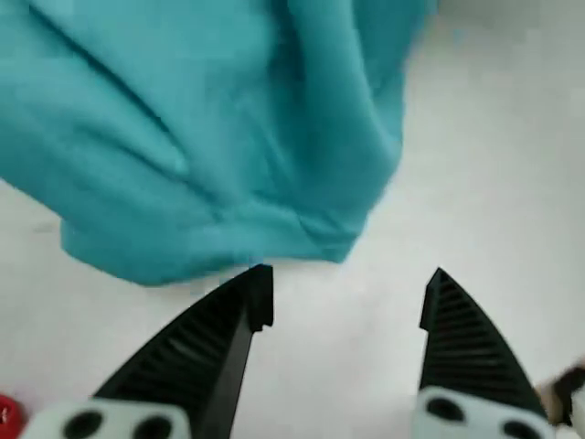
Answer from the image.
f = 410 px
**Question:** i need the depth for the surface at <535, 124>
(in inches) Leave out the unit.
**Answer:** 6.1

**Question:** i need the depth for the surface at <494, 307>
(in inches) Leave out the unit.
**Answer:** 7.3

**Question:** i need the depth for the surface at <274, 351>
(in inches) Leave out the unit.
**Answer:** 7.7

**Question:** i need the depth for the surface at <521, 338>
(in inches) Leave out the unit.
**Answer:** 7.5

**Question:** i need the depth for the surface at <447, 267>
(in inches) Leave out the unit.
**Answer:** 7.0

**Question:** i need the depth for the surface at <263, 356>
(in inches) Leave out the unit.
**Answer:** 7.8

